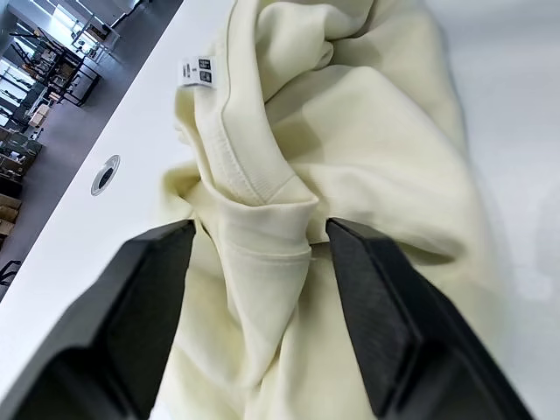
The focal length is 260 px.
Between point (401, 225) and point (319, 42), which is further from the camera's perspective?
point (319, 42)

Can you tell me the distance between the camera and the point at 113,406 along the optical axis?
0.191ft

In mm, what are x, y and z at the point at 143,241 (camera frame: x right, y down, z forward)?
(-38, 5, 74)

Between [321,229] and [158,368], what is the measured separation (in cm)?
7.6

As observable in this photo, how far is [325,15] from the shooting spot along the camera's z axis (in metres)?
0.136

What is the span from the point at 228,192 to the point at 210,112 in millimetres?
36

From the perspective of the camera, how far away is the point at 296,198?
107 mm

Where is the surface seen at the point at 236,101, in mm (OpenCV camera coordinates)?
(-19, -53, 115)

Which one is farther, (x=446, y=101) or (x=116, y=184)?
(x=116, y=184)

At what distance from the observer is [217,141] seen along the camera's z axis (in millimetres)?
112

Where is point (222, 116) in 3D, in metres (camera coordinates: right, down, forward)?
(-0.024, -0.045, 0.112)

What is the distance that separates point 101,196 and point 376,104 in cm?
38.3

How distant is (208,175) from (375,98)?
0.089 meters

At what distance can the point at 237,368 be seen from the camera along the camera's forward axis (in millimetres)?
120

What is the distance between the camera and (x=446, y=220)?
0.096 meters

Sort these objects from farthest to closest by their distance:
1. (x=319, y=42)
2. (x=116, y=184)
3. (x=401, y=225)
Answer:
(x=116, y=184), (x=319, y=42), (x=401, y=225)

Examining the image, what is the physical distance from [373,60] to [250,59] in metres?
0.077

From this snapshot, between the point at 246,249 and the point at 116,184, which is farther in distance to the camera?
the point at 116,184

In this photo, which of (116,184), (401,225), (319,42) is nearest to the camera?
(401,225)

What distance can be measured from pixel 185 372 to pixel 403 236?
4.77 inches

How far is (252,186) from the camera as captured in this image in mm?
108

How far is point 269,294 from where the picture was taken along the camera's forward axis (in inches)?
4.11

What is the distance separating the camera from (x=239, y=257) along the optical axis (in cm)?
10.4
